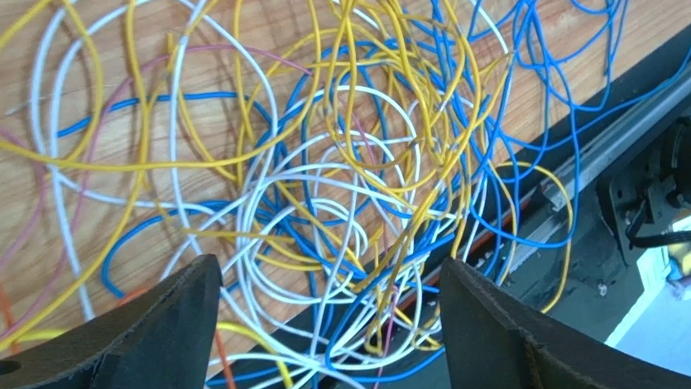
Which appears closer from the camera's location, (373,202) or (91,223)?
(91,223)

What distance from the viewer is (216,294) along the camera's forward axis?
142 millimetres

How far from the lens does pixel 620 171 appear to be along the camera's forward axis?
0.362 metres

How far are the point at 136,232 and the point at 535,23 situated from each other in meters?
0.252

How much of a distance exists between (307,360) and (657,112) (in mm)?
332

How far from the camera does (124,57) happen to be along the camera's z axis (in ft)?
0.598

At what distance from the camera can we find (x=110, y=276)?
18.1 centimetres

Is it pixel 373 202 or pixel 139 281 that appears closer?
pixel 139 281

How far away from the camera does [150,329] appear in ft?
0.298

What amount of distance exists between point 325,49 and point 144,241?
0.355ft

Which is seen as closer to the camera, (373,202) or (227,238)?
(227,238)

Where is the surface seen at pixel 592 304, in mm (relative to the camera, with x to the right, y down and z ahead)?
(163, 73, 356)

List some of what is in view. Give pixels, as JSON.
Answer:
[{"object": "cables", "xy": [317, 177]}]

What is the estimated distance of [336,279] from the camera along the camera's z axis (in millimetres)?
231

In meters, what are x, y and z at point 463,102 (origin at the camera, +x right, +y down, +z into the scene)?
(0.060, -0.047, 0.277)

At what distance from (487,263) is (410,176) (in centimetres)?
7.7

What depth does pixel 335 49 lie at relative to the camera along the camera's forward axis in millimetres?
226

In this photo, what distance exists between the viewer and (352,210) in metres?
0.225
